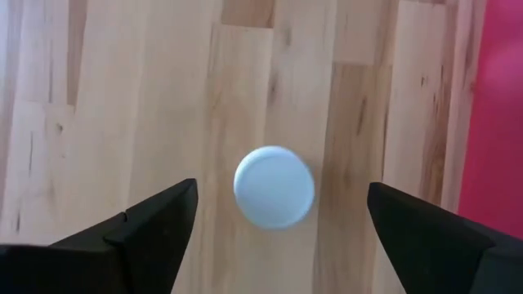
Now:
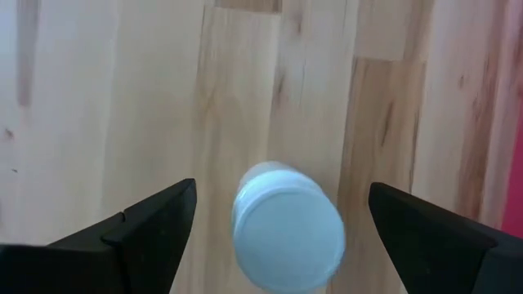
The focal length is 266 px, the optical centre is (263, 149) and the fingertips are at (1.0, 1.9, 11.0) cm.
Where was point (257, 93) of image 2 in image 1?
[255, 92]
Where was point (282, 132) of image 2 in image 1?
[275, 124]
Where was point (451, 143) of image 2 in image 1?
[415, 132]
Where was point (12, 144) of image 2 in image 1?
[62, 136]
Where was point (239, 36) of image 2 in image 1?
[240, 46]
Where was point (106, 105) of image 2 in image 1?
[135, 104]
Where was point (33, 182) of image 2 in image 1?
[77, 167]
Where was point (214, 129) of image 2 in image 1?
[220, 123]
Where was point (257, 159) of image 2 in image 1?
[255, 146]
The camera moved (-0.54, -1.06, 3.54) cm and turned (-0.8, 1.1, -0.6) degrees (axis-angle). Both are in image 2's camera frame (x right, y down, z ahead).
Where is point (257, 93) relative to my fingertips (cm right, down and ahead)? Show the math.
Same point in image 1: (255, 92)
Lens distortion: small
With the camera's turn undone = (255, 92) rotated by (0.8, -1.1, 0.6) degrees = (250, 88)
Parallax in x = 250 - 257 = -7 px, too small to triangulate
Depth by eye ≈ 15.1 cm
Right of the camera = (x - centre x) × depth / focal length = (257 - 263) × 15.1 / 266 = -0.3 cm
Down from the camera = (y - centre y) × depth / focal length = (93 - 149) × 15.1 / 266 = -3.2 cm
Offset = (right, down, depth) - fingertips = (-0.3, -3.2, 15.1) - (1.0, 1.9, 11.0) = (-1.3, -5.1, 4.1) cm
Between the fingers? no
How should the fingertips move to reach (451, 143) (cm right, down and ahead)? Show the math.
Same point in image 1: (415, 132)
Lens distortion: small
With the camera's turn undone = (415, 132) rotated by (0.8, -1.1, 0.6) degrees = (409, 130)
Parallax in x = 409 - 451 = -42 px
Pixels from centre = 409 - 263 = 146 px
Depth = (focal length × move right - pixels from centre × move ahead) / parallax = (266 × (-0.54) - 146 × 3.54) / (-42) = (-143.64 - 516.84) / (-42) = -660.48 / (-42) = 15.7 cm
Right of the camera ≈ 11.3 cm
Down from the camera ≈ -0.4 cm
Offset = (right, down, depth) - fingertips = (11.3, -0.4, 15.7) - (1.0, 1.9, 11.0) = (10.3, -2.3, 4.7) cm
Between the fingers? no
